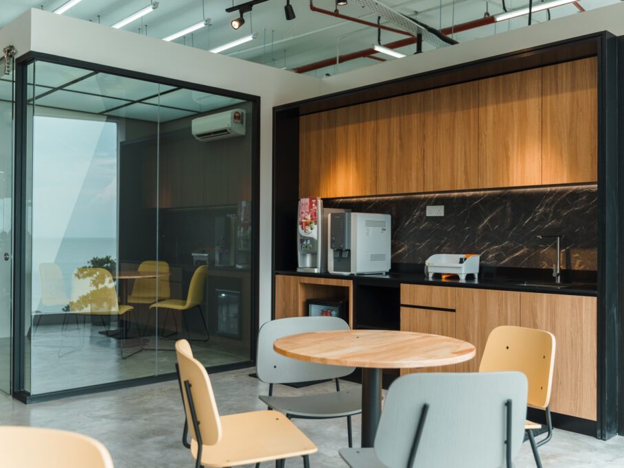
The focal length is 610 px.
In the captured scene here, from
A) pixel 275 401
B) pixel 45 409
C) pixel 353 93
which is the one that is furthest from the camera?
pixel 353 93

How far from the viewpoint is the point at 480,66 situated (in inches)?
168

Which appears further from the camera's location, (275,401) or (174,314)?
(174,314)

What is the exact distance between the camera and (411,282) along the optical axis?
461 centimetres

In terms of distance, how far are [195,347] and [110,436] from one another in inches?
67.6

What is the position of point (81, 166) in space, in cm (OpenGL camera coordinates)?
(-178, 52, -468)

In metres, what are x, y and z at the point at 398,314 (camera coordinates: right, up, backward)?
(0.75, -0.70, -5.26)

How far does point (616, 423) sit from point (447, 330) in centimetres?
120

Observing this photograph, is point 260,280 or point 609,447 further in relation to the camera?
point 260,280

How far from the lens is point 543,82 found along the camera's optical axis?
14.0 feet

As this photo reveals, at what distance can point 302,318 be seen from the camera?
126 inches

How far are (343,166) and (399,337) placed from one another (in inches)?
116

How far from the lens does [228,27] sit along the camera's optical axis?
7.73 m

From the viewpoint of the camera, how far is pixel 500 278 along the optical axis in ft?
15.9

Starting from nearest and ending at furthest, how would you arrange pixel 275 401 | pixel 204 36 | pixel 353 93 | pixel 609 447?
pixel 275 401
pixel 609 447
pixel 353 93
pixel 204 36

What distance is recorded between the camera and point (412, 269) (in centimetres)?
550

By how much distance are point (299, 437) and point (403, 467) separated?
616mm

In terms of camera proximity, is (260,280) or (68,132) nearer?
(68,132)

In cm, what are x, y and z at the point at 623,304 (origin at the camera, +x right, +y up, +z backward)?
(193, -44, -376)

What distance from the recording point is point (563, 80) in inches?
163

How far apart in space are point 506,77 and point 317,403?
291 centimetres

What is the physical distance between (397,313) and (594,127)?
2190 millimetres

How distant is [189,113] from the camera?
210 inches
